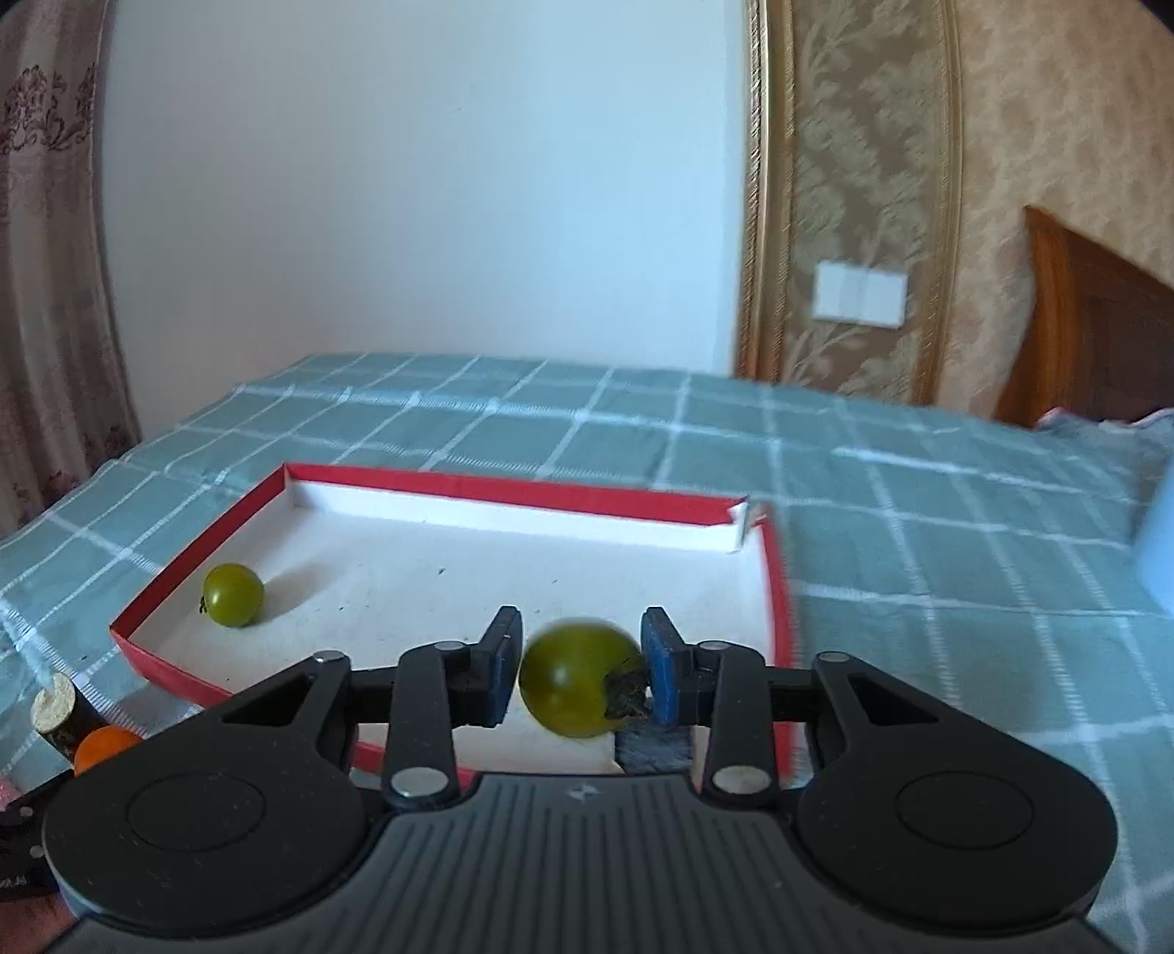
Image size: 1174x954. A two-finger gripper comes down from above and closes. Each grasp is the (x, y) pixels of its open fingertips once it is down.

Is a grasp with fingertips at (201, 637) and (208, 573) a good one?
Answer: No

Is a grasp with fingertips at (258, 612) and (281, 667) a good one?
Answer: No

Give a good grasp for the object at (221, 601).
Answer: [[205, 655], [269, 577]]

